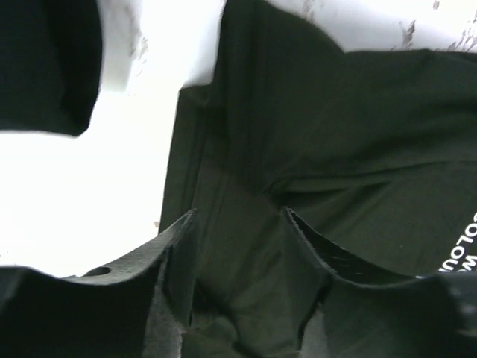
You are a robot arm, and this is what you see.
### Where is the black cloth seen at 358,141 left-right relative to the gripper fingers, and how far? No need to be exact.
From here, 3 inches to the right.

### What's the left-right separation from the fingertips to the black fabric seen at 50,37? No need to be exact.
For the black fabric seen at 50,37: 3 inches to the left.

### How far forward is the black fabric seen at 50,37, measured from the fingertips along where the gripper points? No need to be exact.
Approx. 1 inch.

